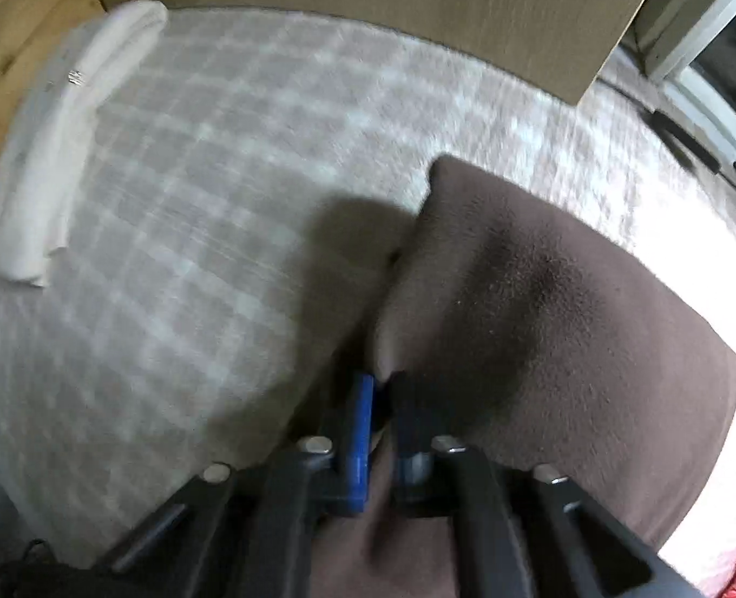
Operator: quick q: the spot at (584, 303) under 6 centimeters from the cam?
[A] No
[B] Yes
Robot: [A]
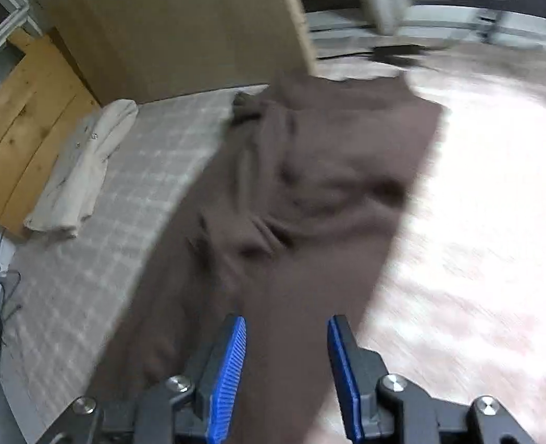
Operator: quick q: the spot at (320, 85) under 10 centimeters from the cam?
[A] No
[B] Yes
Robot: [A]
